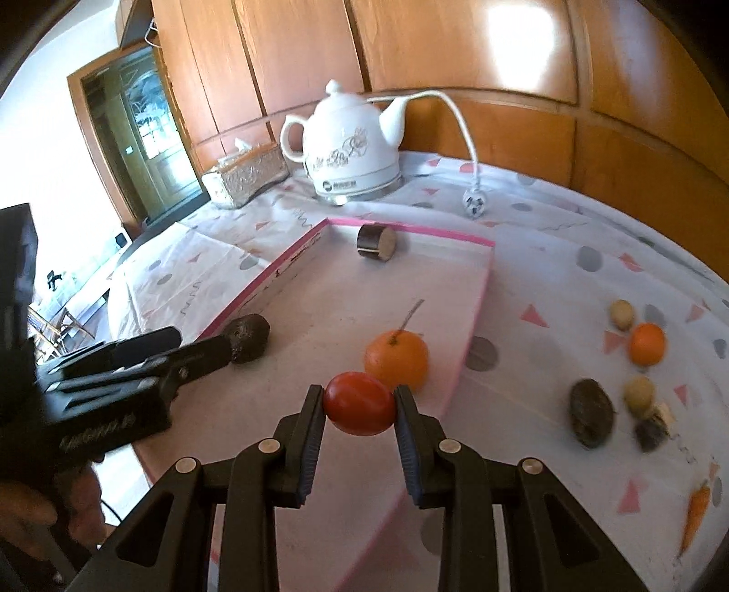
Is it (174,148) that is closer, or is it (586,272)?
(586,272)

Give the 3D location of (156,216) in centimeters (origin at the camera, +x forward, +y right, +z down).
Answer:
(322.5, -305.1, -151.0)

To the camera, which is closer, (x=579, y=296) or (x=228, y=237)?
(x=579, y=296)

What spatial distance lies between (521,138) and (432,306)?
0.334 metres

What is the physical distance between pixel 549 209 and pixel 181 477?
44.6cm

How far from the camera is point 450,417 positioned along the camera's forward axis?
158 mm

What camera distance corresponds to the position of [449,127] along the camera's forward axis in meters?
0.375

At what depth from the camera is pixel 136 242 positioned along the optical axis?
2.051 ft

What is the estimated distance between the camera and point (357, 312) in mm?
231

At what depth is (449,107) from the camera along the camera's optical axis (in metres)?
0.345

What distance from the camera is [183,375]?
0.112 metres

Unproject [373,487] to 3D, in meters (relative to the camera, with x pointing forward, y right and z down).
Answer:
(0.134, 0.008, 0.095)

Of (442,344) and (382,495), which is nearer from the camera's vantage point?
(382,495)

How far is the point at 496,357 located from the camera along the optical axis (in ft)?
0.593

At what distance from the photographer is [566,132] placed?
249 millimetres

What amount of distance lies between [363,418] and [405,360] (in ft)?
0.194

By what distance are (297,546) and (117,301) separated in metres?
0.509
